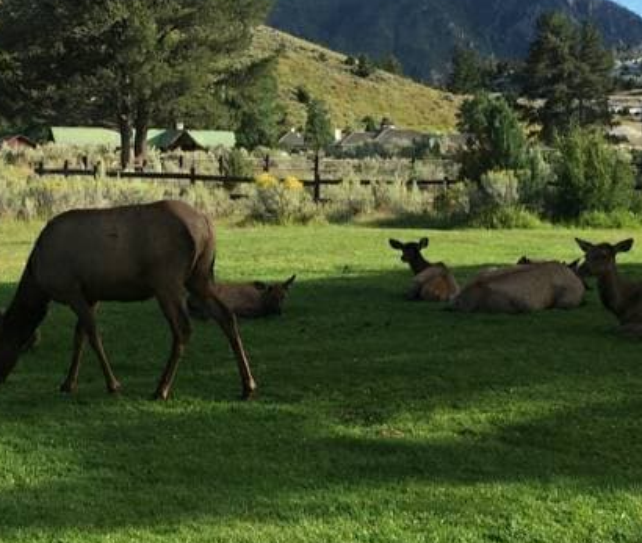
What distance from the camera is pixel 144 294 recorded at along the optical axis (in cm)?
766

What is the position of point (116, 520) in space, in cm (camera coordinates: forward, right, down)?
(497, -98, 120)

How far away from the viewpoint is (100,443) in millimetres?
6263

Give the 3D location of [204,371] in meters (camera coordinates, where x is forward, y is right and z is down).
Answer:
(8.28, -0.93, 0.80)

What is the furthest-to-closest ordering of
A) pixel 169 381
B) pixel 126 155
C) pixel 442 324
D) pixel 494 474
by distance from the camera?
pixel 126 155 > pixel 442 324 > pixel 169 381 > pixel 494 474

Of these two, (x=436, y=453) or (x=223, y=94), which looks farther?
(x=223, y=94)

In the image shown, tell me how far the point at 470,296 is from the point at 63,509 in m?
6.73

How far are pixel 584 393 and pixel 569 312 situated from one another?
12.4 ft

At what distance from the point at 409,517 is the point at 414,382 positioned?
2.89 metres

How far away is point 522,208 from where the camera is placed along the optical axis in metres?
23.9

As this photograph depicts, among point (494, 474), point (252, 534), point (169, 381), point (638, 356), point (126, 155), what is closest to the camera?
point (252, 534)

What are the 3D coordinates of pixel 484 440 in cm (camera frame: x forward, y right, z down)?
(645, 99, 103)

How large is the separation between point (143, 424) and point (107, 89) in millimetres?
44800

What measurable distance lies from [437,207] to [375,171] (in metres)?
24.4

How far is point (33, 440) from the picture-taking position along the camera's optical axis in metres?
6.32

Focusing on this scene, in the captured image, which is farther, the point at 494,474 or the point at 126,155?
the point at 126,155

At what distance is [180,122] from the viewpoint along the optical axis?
54.8 meters

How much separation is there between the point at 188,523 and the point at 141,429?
173 centimetres

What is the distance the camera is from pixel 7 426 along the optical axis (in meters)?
6.65

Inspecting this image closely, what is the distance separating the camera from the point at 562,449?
6268 millimetres

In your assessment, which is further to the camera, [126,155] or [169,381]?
[126,155]

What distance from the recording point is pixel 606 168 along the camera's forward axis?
2496 cm

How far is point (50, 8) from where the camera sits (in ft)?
158
